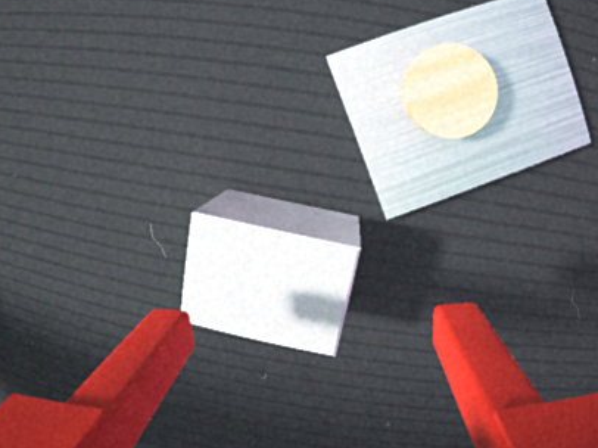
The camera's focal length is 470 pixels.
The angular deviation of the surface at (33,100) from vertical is 90 degrees.
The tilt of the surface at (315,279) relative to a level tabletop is 0 degrees.
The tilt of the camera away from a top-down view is 15 degrees.
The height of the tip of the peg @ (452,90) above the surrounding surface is 0.6 inches.
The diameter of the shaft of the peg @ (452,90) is 1.4 inches.
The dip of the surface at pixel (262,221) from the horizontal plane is 89 degrees.
